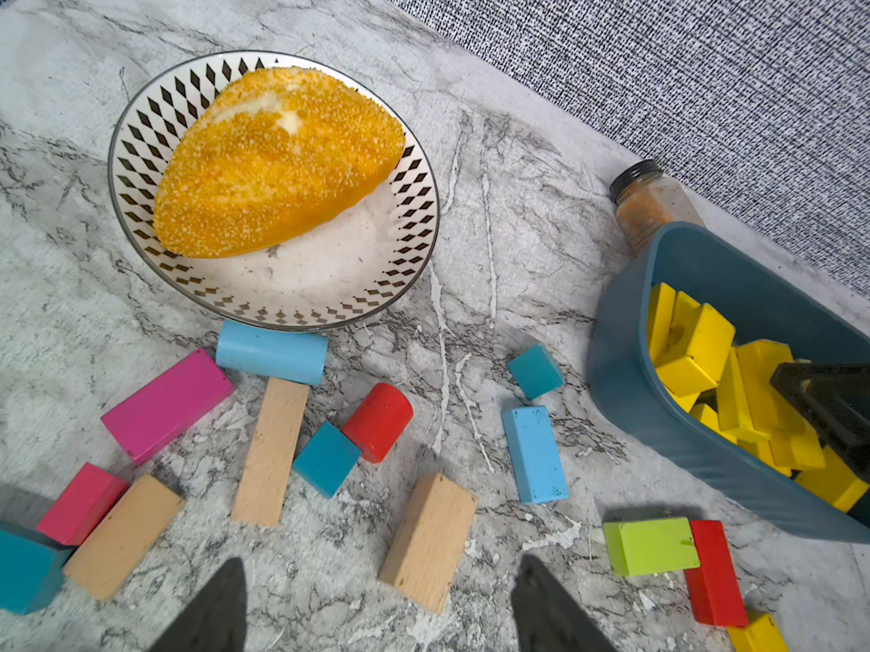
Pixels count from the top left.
<question>The yellow block at pixel (760, 646) is the target. How far do I shift sideways and vertically to align?
a. 9.7in to the left, then 7.6in up
b. 9.7in to the left, then 7.6in down
c. 9.7in to the right, then 7.6in up
d. 9.7in to the right, then 7.6in down</question>
<answer>d</answer>
<question>which direction should the robot hand go, and how much, to face the jar at pixel (649, 195) straight on
a. 9.4in to the left, then 1.2in down
b. 9.4in to the left, then 1.2in up
c. 9.4in to the right, then 1.2in down
d. 9.4in to the right, then 1.2in up</question>
<answer>d</answer>
<question>Please check if the fingers are aligned to the pale wood block at pixel (426, 553) within 2in.
a. Yes
b. No</question>
<answer>b</answer>
